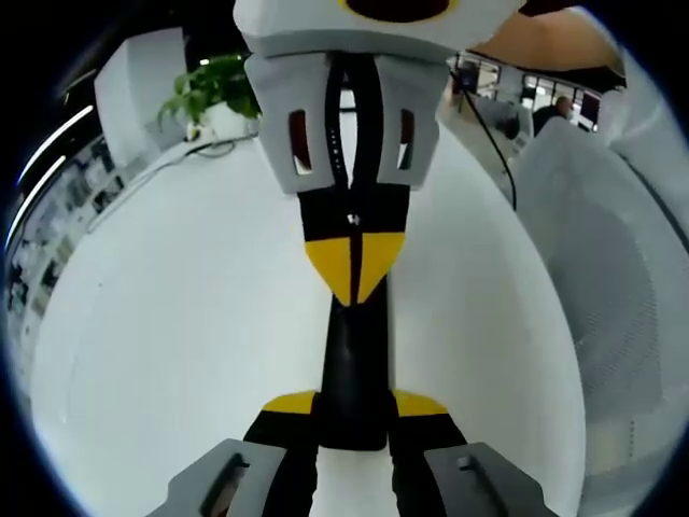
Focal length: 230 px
Which one is closer to the lens, the spot at (x=420, y=414) or the black remote seen at (x=352, y=366), in this image?
the spot at (x=420, y=414)
does the camera sit more than 2.6 inches from the white counter seen at (x=172, y=323)
yes
Quick one: depth of the spot at (x=421, y=110) in inches? A rough figure will do. Write numbers in words.
three inches
Is the spot at (x=432, y=402) set back farther from the camera than the spot at (x=433, y=194)?
no
